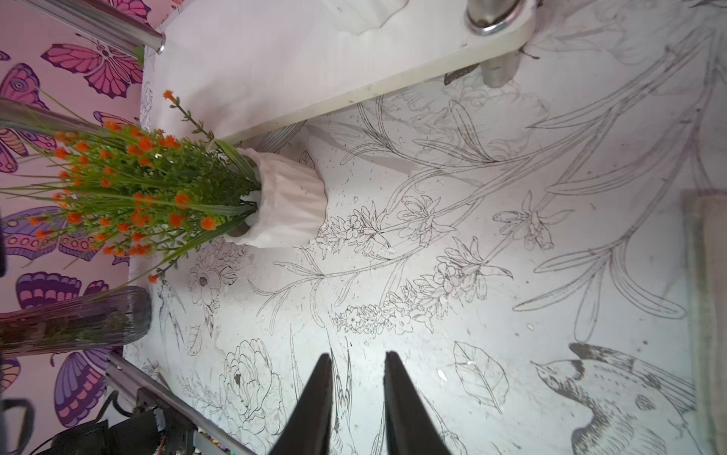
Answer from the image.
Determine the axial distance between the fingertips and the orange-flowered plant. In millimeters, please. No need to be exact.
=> 114mm
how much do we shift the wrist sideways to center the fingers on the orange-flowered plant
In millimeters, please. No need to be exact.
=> 155mm to the left
